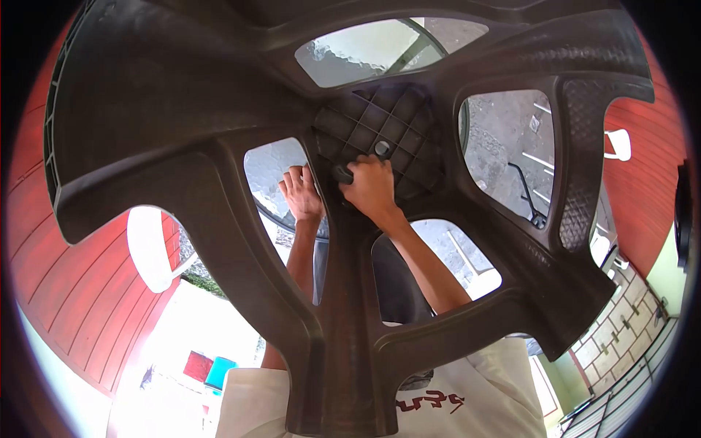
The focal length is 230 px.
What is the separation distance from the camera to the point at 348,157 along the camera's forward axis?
482mm

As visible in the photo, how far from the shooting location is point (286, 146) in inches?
18.00

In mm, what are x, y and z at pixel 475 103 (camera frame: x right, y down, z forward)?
(752, -689, 1075)

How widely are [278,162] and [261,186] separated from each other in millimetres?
77

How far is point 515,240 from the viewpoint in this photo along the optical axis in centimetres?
28.4

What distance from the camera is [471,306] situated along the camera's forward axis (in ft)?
0.867

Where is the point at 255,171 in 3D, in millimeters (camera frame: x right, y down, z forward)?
(-222, -105, 480)

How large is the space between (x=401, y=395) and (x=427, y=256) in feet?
0.764

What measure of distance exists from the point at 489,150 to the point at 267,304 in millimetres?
1505

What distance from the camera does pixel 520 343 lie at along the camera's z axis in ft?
0.833

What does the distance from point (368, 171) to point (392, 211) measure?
0.264ft

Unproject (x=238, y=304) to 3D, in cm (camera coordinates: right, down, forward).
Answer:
(-9.0, 7.0, 15.3)

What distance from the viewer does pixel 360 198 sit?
0.393 metres

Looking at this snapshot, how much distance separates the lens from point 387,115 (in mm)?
440

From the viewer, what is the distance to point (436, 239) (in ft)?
4.815

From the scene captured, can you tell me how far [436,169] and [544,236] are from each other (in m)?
0.304

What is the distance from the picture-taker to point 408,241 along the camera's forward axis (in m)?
0.371
